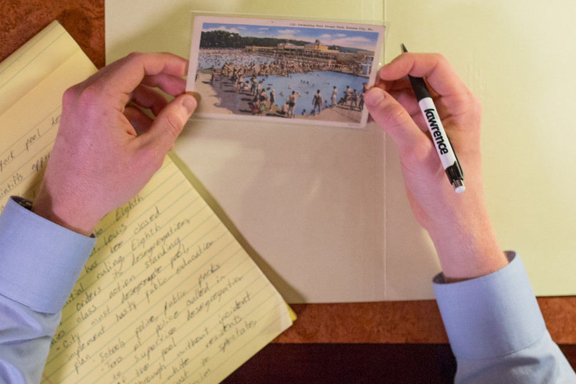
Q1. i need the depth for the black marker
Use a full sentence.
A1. In this image, the depth of the black marker is roughly 22.3 inches.

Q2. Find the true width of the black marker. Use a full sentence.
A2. The width across the black marker works out to 0.4 inches.

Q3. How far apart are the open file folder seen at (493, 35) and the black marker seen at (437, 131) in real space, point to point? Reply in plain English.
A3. Straight-line distance, the open file folder seen at (493, 35) to the black marker seen at (437, 131): 4.4 inches.

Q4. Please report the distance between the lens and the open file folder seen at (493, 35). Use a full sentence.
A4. Looking through the camera, the open file folder seen at (493, 35) is about 24.3 inches away.

